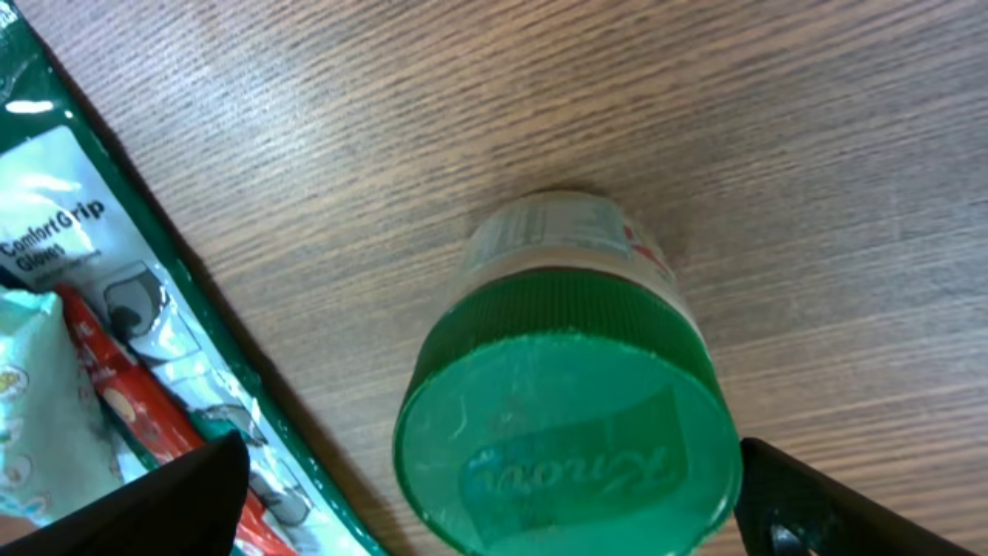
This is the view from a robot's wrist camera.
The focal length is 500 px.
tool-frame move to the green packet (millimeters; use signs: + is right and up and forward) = -140, 13, 88
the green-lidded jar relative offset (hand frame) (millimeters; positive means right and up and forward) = 14, 8, -7
